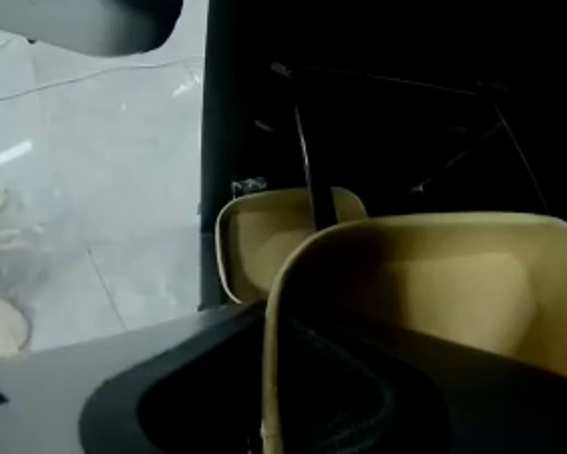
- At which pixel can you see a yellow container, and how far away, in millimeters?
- <447, 308>, 139 mm
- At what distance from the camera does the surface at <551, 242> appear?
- Roughly 127 mm.
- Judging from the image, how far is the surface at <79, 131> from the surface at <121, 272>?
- Roughly 350 mm.
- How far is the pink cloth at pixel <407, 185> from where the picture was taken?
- Can't see any pink cloth.
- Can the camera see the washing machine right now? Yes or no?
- No.
